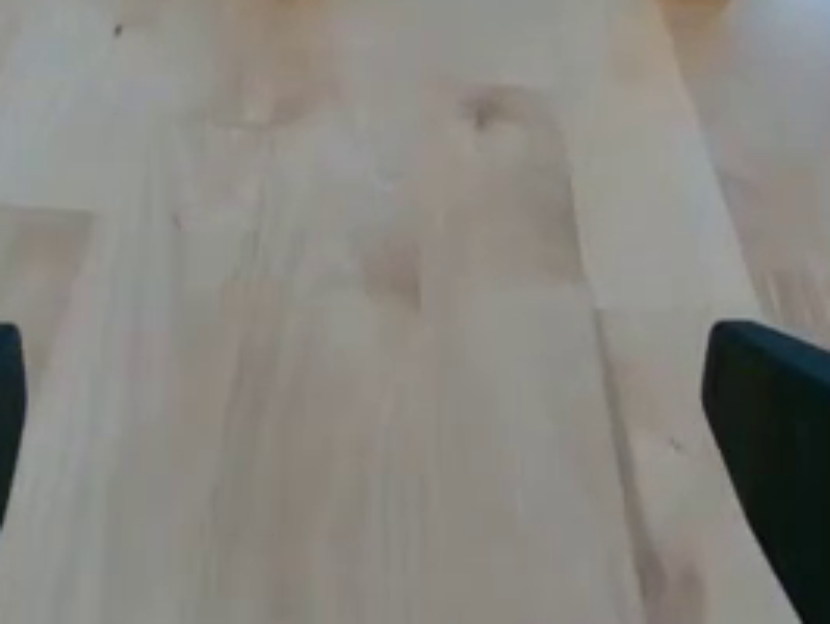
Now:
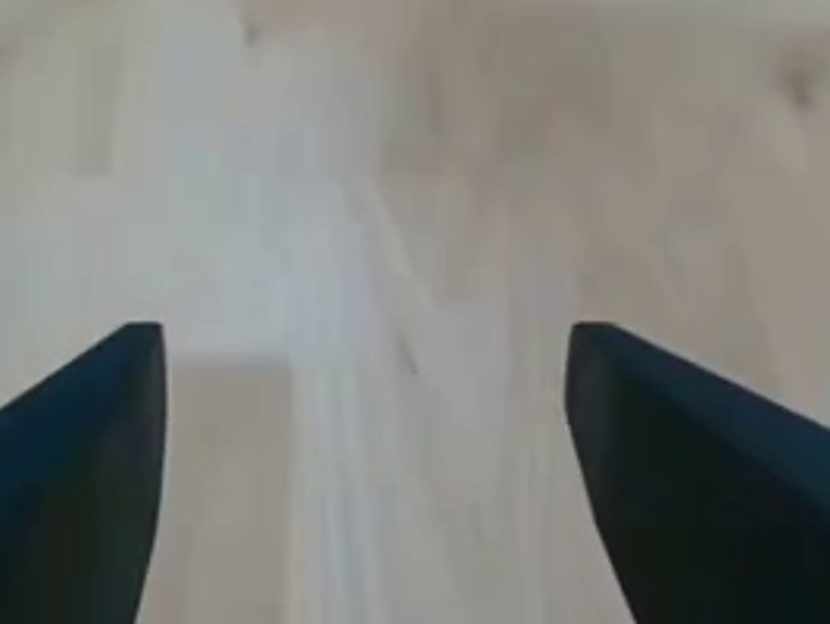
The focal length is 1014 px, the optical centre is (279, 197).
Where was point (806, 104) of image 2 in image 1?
[482, 128]
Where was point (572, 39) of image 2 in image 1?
[340, 68]
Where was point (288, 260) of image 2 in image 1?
[109, 161]
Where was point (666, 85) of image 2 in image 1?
[395, 103]
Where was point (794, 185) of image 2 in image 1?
[462, 168]
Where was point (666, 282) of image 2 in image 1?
[364, 208]
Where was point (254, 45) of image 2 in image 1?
[117, 37]
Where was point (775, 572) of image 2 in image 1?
on the gripper
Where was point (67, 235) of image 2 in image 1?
out of view
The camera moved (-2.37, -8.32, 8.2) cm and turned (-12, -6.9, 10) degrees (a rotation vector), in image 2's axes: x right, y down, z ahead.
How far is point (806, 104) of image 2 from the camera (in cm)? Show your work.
Same point in image 1: (482, 128)
Lens distortion: small
With the camera's turn undone = (482, 128) rotated by (12, 6.9, -10) degrees = (588, -146)
Disparity in y = -146 - 104 = -250 px
Pixels from centre = -146 - 197 = -343 px
Depth = (focal length × move down - pixels from centre × move ahead) / disparity = (1014 × (-8.32) - (-343) × 8.2) / (-250) = (-8436.48 - (-2812.6)) / (-250) = -5623.88 / (-250) = 22.5 cm
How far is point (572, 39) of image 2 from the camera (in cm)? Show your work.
Same point in image 1: (340, 68)
Lens distortion: small
With the camera's turn undone = (340, 68) rotated by (12, 6.9, -10) degrees = (426, -180)
Disparity in y = -180 - 39 = -219 px
Pixels from centre = -180 - 197 = -377 px
Depth = (focal length × move down - pixels from centre × move ahead) / disparity = (1014 × (-8.32) - (-377) × 8.2) / (-219) = (-8436.48 - (-3091.4)) / (-219) = -5345.08 / (-219) = 24.4 cm
